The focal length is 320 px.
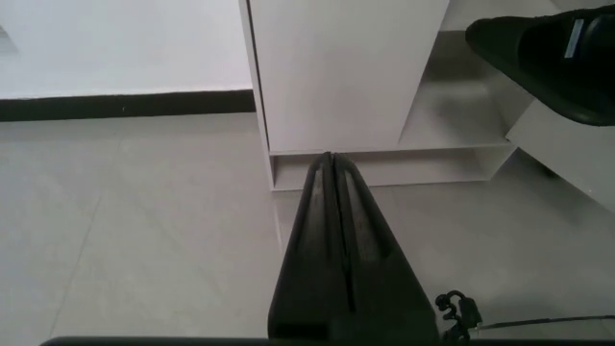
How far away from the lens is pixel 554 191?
1.967 ft

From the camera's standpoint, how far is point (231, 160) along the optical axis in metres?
0.618

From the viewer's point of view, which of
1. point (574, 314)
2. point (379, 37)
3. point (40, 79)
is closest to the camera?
point (379, 37)

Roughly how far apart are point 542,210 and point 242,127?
606mm

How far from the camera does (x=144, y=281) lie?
19.22 inches

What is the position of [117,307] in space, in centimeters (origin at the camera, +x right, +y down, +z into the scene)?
(-28.0, 19.5, 46.6)

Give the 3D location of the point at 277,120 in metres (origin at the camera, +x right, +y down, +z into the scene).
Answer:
(-0.038, -0.079, 0.437)

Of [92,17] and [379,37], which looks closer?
[379,37]

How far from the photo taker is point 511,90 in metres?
0.490

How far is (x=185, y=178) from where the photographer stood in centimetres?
59.2

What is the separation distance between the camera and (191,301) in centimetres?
47.4

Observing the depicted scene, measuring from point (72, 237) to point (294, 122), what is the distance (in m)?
0.426

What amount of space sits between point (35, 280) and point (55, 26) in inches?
16.41

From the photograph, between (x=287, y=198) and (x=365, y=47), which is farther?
(x=287, y=198)

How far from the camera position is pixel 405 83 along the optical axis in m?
0.407

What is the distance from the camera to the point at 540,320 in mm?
471

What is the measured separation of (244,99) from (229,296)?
388 millimetres

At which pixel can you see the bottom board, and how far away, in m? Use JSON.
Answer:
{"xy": [461, 106], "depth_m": 0.534}
